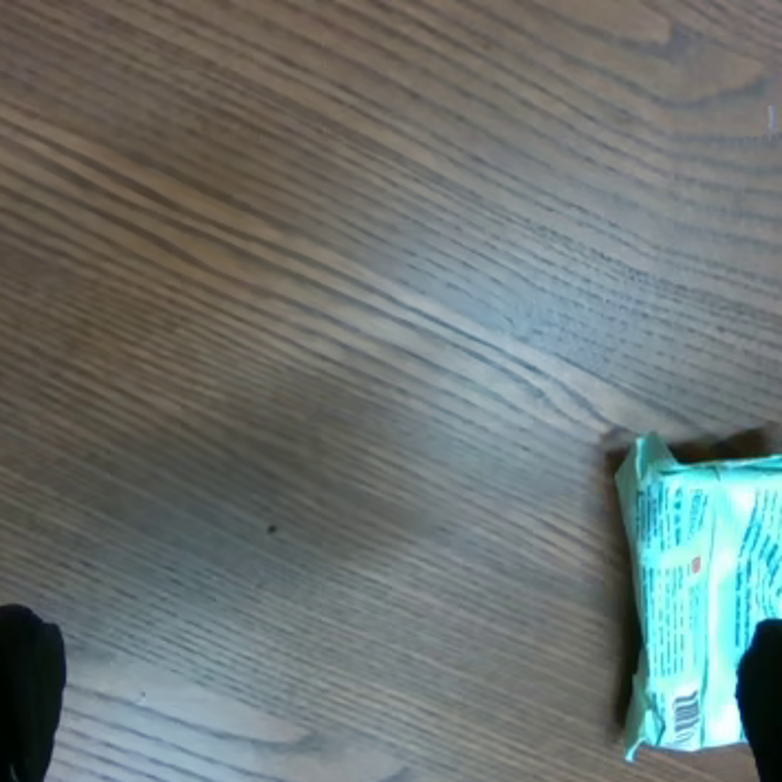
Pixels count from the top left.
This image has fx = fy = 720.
- Looking at the gripper, is the barcode off to its left or its right?
a. right
b. left
- a
- I'm aiming for the teal packet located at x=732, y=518: left or right from here?
a. left
b. right
- b
- Vertical offset of the barcode w.r.t. gripper axis, tool frame.
a. up 13.5 cm
b. down 13.5 cm
- b
